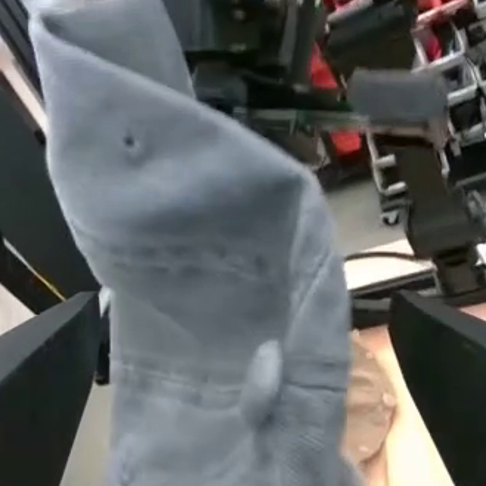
how far forward must the claw go to be level with the cloth @ (195, 209)
(Unit: inches) Roughly is fine.

Approximately 1 inch.

quick check: the cloth @ (195, 209) left or right of the tool tip

Left, as far as I can tell.

